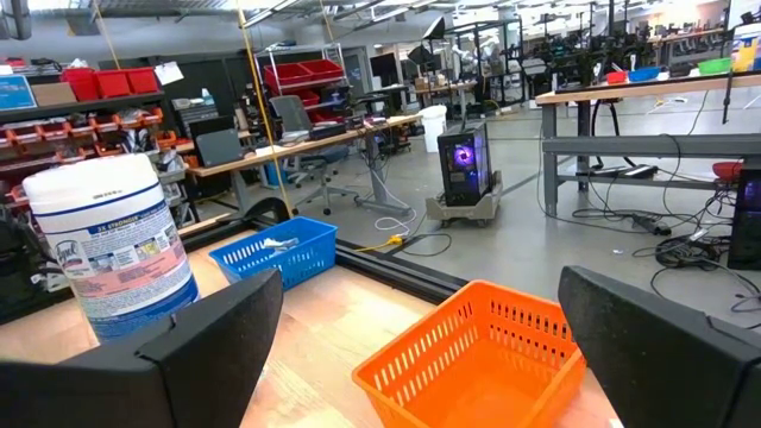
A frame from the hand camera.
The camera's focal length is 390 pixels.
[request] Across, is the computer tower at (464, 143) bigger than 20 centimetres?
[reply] yes
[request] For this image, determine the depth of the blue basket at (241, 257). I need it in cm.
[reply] I'd estimate 55.6 centimetres.
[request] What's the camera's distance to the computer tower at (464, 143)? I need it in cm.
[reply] Somewhere near 237.3 centimetres.
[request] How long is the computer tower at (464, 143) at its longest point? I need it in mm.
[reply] Around 515 millimetres long.
